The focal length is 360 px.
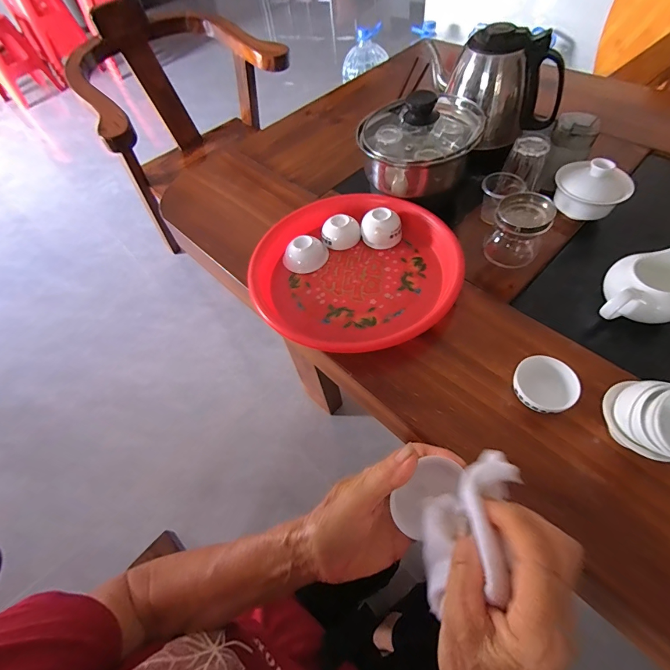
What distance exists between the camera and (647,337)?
0.40 metres

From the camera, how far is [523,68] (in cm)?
50.8

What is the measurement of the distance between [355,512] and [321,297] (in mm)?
266

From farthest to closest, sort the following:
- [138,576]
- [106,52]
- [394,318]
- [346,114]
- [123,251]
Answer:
[123,251]
[106,52]
[346,114]
[394,318]
[138,576]

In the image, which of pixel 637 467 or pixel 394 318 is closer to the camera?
pixel 637 467

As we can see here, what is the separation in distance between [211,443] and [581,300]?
1048 mm

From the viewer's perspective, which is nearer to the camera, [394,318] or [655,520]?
[655,520]

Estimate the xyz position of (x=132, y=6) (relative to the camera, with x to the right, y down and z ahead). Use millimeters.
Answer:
(-627, -1017, 1128)

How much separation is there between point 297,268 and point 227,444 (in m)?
0.82

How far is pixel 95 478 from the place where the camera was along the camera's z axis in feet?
3.50

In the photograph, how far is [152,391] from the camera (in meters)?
1.22

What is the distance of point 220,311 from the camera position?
1404 millimetres

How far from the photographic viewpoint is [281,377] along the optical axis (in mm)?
1220

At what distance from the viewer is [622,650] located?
0.73 m

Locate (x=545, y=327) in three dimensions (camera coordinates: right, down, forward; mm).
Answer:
(238, -9, 412)

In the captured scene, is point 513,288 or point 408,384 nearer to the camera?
point 408,384

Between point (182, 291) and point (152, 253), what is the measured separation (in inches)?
12.98

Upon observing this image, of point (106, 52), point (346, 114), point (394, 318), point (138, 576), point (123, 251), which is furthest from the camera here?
point (123, 251)

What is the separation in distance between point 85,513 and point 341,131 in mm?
1173

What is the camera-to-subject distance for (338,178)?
0.60 m

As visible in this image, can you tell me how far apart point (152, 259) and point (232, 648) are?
1.67 meters

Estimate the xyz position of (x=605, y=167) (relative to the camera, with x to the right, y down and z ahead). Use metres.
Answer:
(0.325, -0.202, 0.439)

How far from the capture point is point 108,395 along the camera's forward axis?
3.999 ft
